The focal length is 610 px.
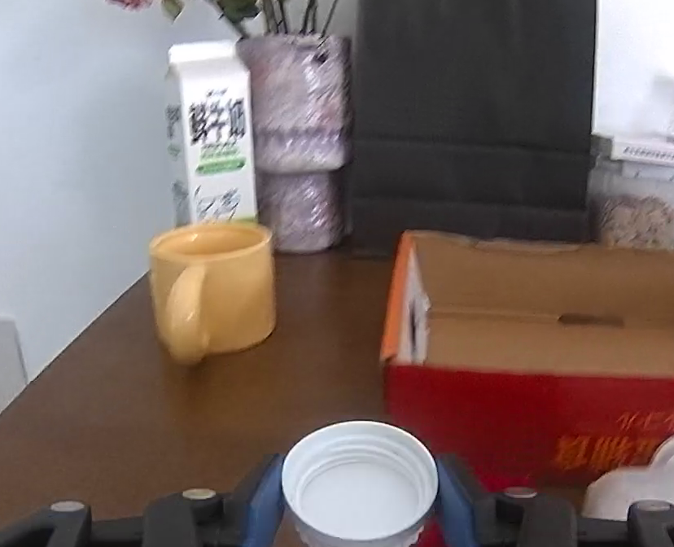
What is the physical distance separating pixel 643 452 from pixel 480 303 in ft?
0.773

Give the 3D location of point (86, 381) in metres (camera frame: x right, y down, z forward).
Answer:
(-0.181, 0.075, 0.408)

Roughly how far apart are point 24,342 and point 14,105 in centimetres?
38.1

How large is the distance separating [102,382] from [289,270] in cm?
25.8

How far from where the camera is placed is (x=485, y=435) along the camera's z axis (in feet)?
0.930

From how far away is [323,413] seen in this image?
36.8 cm

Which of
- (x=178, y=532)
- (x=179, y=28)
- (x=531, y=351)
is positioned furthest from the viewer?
(x=179, y=28)

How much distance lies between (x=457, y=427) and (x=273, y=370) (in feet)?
0.559

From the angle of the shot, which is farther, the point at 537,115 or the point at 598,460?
the point at 537,115

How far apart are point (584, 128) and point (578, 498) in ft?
1.411

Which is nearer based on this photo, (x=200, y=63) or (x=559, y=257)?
(x=559, y=257)

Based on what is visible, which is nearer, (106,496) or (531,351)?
(106,496)

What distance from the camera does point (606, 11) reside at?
0.649 meters

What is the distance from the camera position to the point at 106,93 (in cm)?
75.4

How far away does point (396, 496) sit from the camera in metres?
0.139

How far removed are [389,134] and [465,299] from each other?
0.218 meters

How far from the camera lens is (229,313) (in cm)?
43.8

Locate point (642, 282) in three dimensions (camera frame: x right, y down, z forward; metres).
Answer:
(0.257, 0.004, 0.468)

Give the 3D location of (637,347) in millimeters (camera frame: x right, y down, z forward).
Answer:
(240, 56, 441)

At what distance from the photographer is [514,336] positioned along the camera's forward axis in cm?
46.4

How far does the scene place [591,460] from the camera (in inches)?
11.04

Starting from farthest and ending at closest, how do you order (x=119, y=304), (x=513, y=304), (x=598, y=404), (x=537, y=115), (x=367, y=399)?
(x=537, y=115), (x=119, y=304), (x=513, y=304), (x=367, y=399), (x=598, y=404)

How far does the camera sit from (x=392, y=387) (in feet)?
0.923
